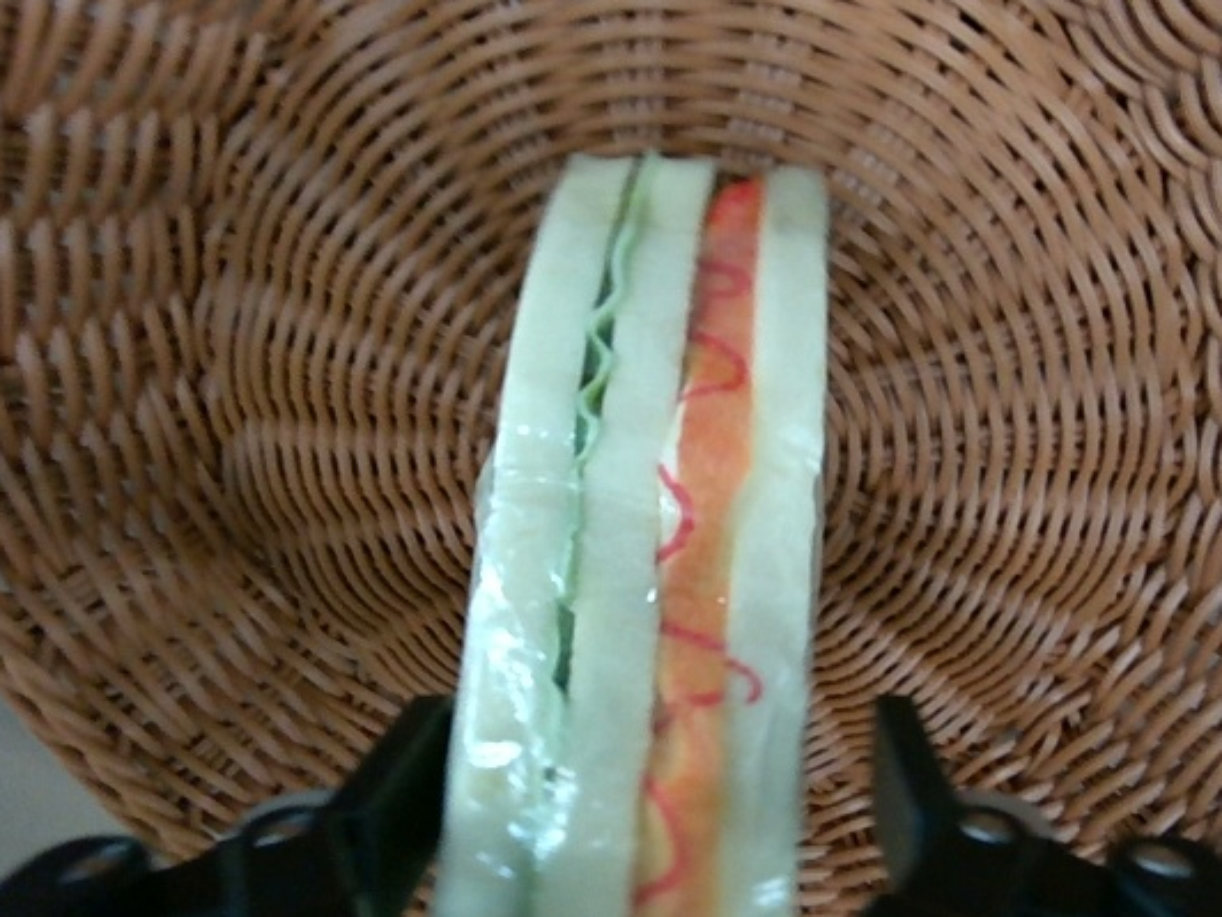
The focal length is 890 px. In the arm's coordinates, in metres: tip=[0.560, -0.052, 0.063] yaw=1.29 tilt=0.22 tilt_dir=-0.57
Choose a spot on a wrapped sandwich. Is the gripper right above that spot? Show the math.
Wrapped sandwich: at (651, 566)
Going straight down, the gripper lands at: (670, 724)
Offset right in the picture ≈ 0.001 m
Offset up in the picture ≈ 0.045 m
Picture right, in the arm's axes = (cos(yaw), sin(yaw)) = (cos(1.29), sin(1.29)) = (0.277, 0.961)
Picture up, in the arm's axes = (-sin(yaw), cos(yaw)) = (-0.961, 0.277)
Move = offset right × picture right + offset up × picture up = 0.001 × (0.277, 0.961) + 0.045 × (-0.961, 0.277) = (-0.043, 0.013) m
Goal = tip + move = (0.560, -0.052) + (-0.043, 0.013) = (0.517, -0.039) m
Distance to move = √((-0.043)² + 0.013²) = 0.045 m
Lined up (within 0.02 m)? 0.045 ≥ 0.02, so no
